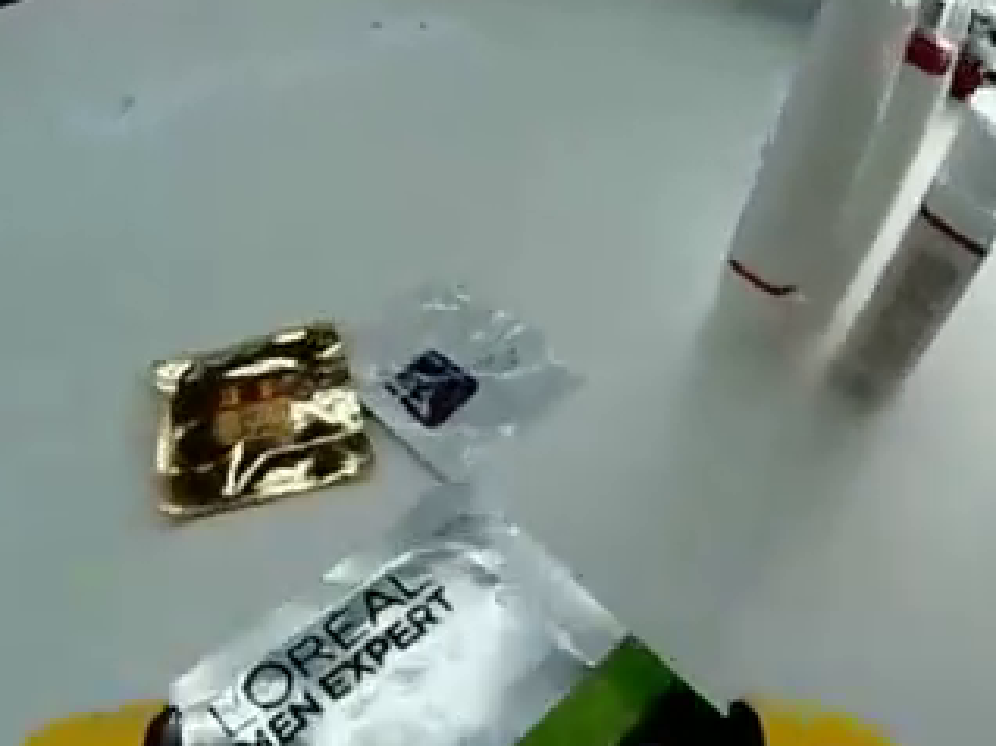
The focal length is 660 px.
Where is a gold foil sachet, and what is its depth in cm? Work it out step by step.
Pixel: (261, 418)
Edges: (157, 445), (355, 396)
Apparent size = sqrt((355 - 157)^2 + (445 - 396)^2) = 204 px
Physical size ≈ 6.4 cm
Distance = focal length * physical size / apparent size = 660 * 6.4 / 204 = 20.7 cm
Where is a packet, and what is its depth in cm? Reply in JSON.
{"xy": [455, 371], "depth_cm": 21.6}
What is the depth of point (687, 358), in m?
0.227
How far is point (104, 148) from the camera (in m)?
0.314
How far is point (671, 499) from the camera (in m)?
0.188
